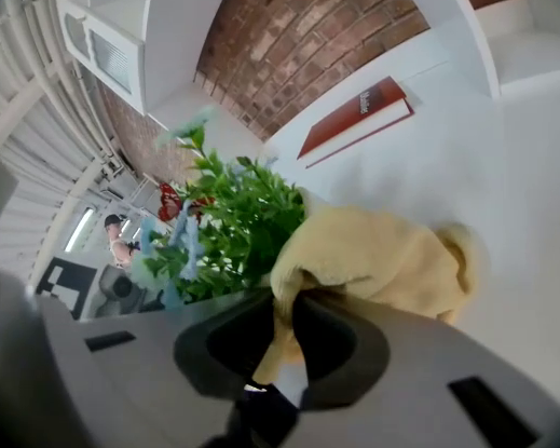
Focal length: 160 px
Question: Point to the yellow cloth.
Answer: (387, 255)

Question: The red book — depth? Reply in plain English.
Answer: It's about 26 cm away.

